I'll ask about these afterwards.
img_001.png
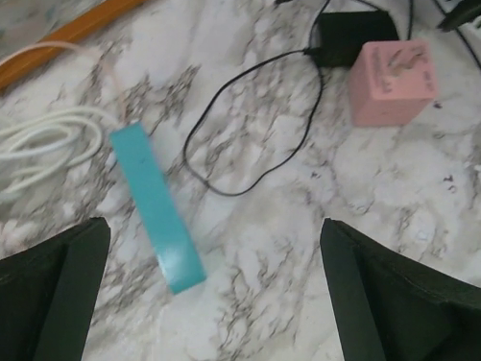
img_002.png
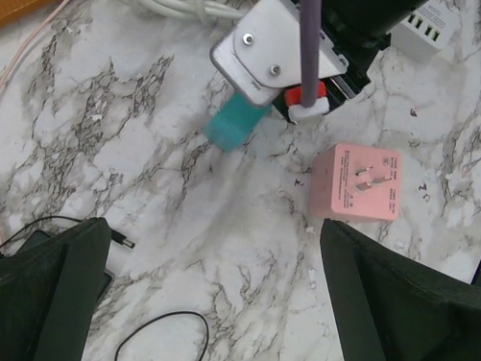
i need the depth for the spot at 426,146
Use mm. 401
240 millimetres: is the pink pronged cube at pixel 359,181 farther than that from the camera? Yep.
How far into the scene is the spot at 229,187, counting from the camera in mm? 351
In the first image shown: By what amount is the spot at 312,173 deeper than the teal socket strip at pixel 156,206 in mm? 58
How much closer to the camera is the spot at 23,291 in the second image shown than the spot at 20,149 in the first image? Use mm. 268
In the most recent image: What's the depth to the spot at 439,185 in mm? 398
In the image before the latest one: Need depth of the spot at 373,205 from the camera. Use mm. 381
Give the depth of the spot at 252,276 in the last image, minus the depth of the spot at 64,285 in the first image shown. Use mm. 236
